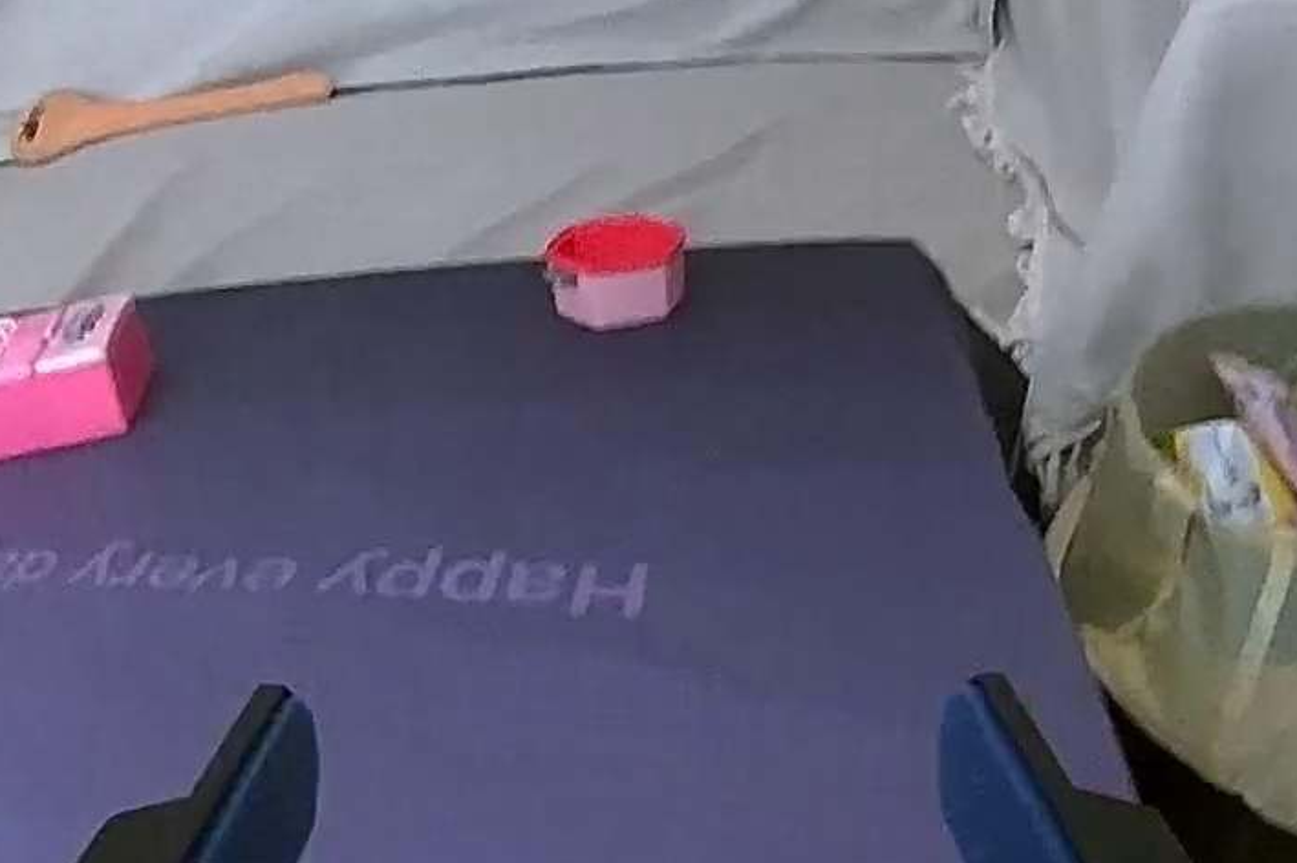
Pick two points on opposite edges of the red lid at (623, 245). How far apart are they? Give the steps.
Real size ≈ 6.8 cm
Edges: (546, 245), (683, 245)
Apparent size = 683 - 546 = 137 px
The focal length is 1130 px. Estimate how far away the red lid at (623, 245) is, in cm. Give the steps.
Depth = focal length * real size / apparent size = 1130 * 6.8 / 137 = 56.1 cm
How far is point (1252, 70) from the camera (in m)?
0.462
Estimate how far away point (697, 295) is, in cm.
54.9
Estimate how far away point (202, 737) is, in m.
0.311
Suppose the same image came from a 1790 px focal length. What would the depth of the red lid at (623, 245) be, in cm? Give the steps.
Depth = focal length * real size / apparent size = 1790 * 6.8 / 137 = 88.8 cm
